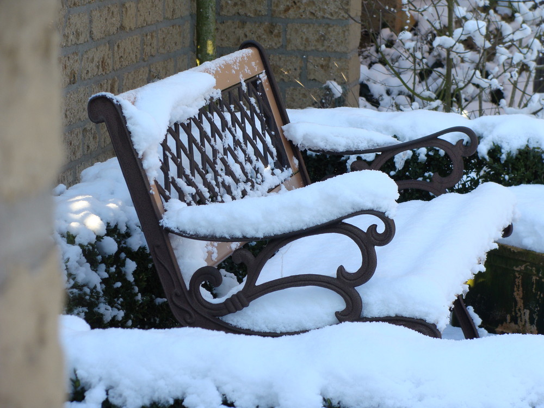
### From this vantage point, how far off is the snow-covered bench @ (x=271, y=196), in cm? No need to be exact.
Around 180 centimeters.

